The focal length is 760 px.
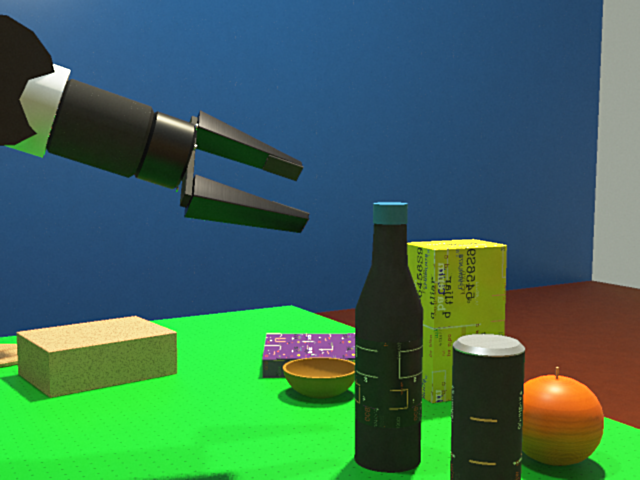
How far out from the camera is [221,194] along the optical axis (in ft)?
2.035

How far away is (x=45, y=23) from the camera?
3.735 meters

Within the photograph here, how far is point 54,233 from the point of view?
385.0 cm

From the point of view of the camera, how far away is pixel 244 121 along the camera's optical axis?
4.317m

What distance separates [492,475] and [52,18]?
3719 mm

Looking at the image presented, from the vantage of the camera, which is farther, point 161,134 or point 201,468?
point 201,468

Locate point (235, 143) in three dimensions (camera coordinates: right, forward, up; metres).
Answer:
(-0.077, 0.698, 0.088)

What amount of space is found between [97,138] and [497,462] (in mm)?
393

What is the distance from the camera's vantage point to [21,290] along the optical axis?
12.454ft

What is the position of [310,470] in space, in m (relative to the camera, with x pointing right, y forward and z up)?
(-0.008, 0.666, -0.201)

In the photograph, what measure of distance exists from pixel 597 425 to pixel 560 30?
17.497 feet

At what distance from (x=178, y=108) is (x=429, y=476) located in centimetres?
368.0

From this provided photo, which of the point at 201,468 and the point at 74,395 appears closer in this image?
the point at 201,468

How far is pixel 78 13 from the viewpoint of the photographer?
380.8cm

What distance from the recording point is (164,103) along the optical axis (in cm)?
407.3

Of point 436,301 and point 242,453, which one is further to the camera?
point 436,301

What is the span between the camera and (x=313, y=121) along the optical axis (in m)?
4.542

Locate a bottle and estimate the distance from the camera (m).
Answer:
(388, 352), 0.649 m
